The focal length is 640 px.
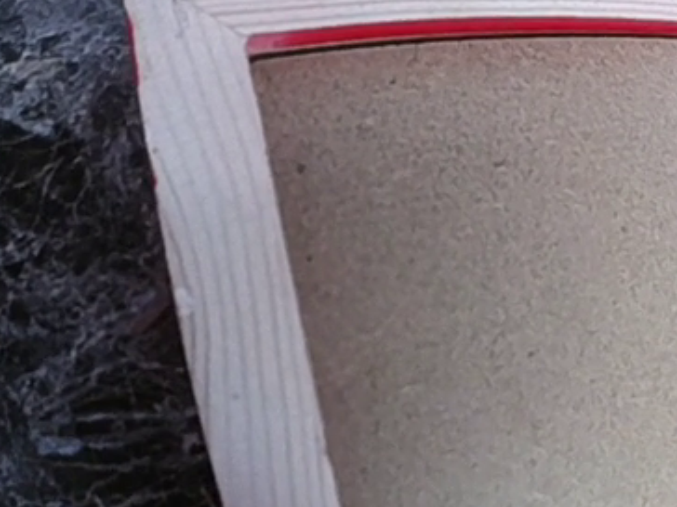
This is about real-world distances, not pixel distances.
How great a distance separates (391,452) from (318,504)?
0.018 m

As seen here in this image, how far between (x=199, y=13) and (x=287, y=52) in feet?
0.053

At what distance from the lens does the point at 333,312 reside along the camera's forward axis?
94mm

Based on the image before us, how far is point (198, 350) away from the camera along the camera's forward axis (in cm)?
7.9

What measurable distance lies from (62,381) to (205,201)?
3.7 centimetres

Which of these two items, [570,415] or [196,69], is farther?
[570,415]

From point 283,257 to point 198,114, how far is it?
0.022m

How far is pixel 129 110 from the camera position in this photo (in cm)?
9.6

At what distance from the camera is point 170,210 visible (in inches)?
3.15

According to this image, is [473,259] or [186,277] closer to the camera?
[186,277]

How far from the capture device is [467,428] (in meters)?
0.098

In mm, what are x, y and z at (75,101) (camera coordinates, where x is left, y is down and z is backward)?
(41, -25, -93)

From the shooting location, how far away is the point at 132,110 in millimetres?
96

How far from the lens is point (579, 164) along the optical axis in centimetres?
10.8

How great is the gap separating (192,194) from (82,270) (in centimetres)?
2.5

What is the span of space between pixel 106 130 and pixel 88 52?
0.014 m

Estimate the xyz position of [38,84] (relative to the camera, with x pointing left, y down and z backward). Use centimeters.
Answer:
(4.7, -2.8, -9.2)

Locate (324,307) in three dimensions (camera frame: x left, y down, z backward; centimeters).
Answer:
(0.2, 0.8, -9.4)

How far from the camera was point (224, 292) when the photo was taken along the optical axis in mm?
81

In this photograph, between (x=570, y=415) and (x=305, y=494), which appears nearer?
(x=305, y=494)

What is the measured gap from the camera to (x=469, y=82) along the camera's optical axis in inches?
4.07
